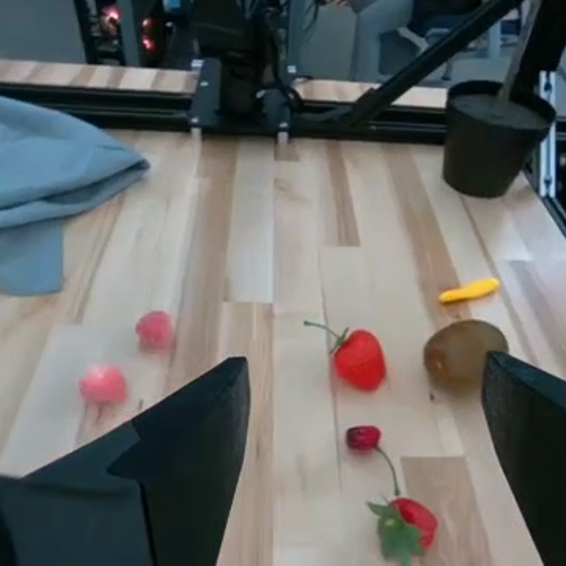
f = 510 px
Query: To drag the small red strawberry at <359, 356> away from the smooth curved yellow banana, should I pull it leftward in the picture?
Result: yes
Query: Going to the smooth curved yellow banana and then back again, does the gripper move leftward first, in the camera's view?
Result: no
